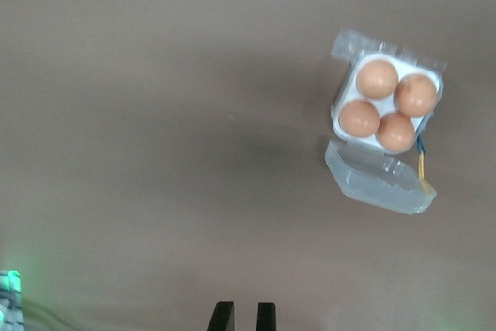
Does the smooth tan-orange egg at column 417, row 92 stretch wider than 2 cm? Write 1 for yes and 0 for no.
1
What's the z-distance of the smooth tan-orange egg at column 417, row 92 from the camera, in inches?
14.8 in
